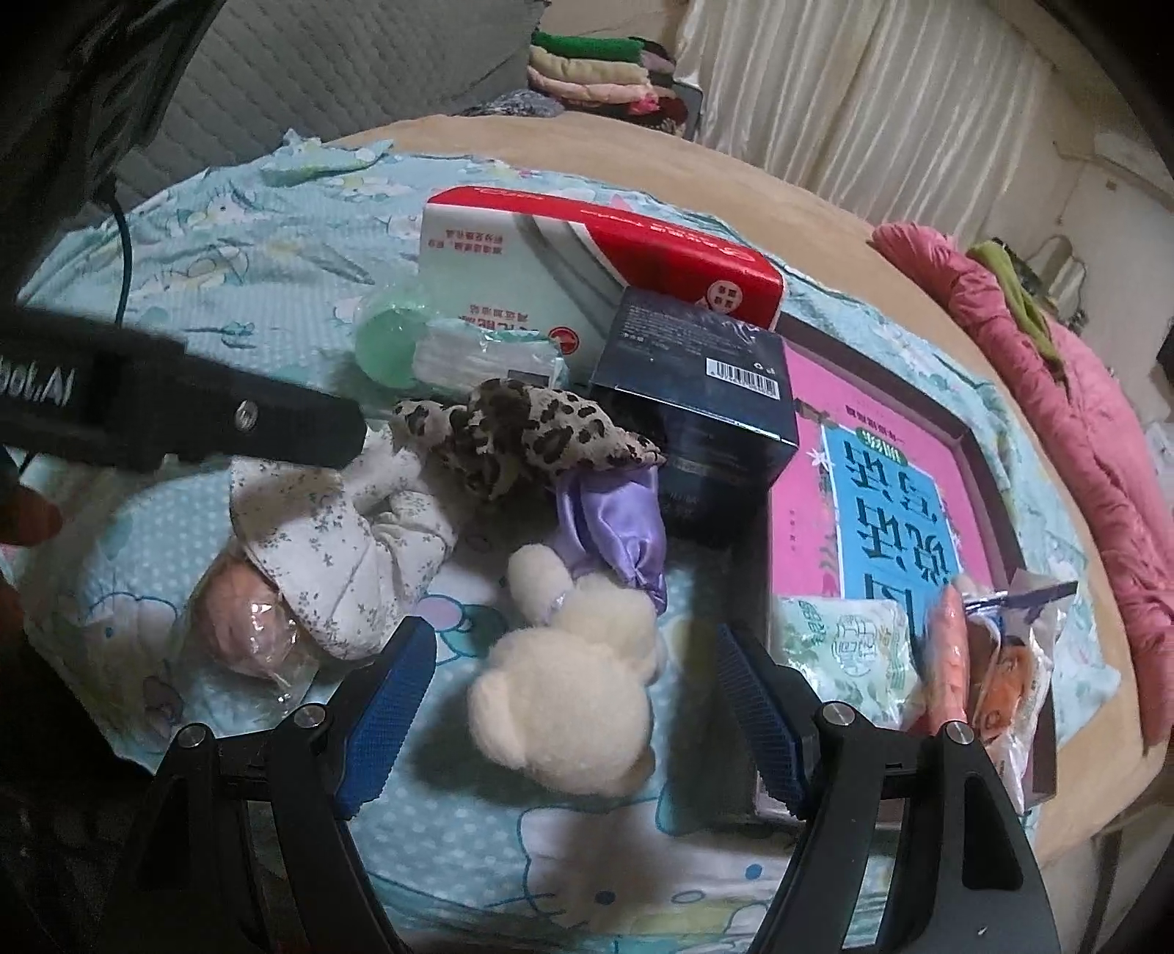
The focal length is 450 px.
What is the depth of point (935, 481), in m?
0.256
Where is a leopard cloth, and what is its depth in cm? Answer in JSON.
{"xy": [513, 430], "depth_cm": 12.9}
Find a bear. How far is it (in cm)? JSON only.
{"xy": [573, 690], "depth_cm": 9.8}
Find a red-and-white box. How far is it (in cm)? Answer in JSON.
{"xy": [573, 257], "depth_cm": 18.2}
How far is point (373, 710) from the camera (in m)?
0.075
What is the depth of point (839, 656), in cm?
12.7
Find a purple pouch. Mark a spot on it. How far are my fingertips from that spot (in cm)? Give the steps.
Where the fingertips would meet: pixel (582, 627), depth ≈ 12.9 cm
Purple pouch: pixel (616, 529), depth ≈ 12.7 cm
Ahead = object depth − fingertip depth = 12.7 − 12.9 = -0.2 cm
Right of the fingertips ≈ 1.0 cm
Down from the fingertips ≈ -2.9 cm
Straight-line distance = √(ahead² + right² + down²) = √((-0.2)² + 1.0² + (-2.9)²) = 3.1 cm
